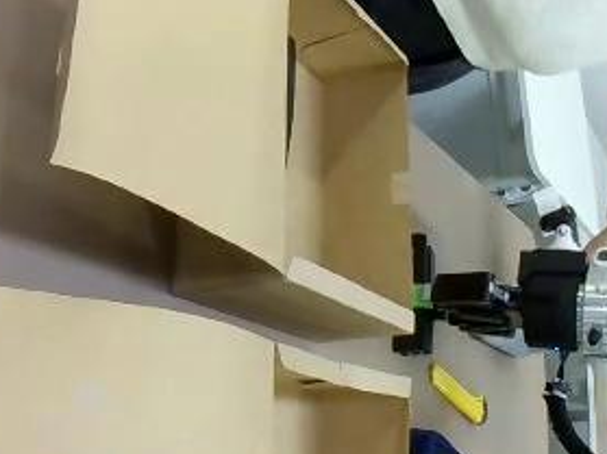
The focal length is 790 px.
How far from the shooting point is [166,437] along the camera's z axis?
341mm

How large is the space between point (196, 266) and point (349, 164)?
0.719 feet

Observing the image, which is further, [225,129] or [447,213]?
[447,213]

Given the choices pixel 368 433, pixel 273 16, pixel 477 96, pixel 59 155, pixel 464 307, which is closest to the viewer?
pixel 59 155

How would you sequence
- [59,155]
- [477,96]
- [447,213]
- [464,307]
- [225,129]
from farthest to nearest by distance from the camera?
[477,96] → [447,213] → [464,307] → [225,129] → [59,155]

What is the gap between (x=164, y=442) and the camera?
340 millimetres

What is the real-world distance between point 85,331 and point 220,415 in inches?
3.59

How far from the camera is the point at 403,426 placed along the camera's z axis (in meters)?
0.573

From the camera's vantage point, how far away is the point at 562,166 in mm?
1583

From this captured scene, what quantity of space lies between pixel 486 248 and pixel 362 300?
21.12 inches

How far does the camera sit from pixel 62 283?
1.361 feet

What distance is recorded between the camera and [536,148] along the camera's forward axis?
1.400m

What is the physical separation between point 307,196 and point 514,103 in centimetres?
90.5

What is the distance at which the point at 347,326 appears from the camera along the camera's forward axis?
1.879 ft

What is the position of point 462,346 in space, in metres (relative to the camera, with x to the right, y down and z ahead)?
(0.184, 0.137, 0.894)

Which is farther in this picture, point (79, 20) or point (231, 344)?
point (231, 344)

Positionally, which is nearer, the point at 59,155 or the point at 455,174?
the point at 59,155

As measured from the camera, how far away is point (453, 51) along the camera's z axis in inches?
36.70

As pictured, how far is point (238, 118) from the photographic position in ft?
1.390

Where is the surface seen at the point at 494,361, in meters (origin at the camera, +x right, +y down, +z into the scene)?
(0.247, 0.171, 0.984)

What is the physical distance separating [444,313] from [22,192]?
0.449 m

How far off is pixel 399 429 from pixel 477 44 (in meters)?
0.504

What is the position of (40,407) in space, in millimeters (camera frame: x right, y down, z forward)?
(-103, 69, 291)
